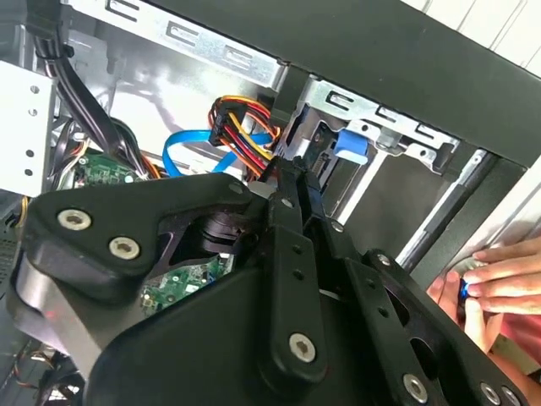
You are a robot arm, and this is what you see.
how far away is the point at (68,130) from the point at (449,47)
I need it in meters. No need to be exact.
0.23 m.
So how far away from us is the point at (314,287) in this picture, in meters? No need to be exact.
0.08 m.
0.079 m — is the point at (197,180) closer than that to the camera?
No.
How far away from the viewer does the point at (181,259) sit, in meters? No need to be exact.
0.10 m.
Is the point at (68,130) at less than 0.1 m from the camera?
No.
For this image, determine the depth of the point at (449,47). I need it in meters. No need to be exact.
0.13 m.
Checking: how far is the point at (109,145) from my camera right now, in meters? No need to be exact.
0.20 m.
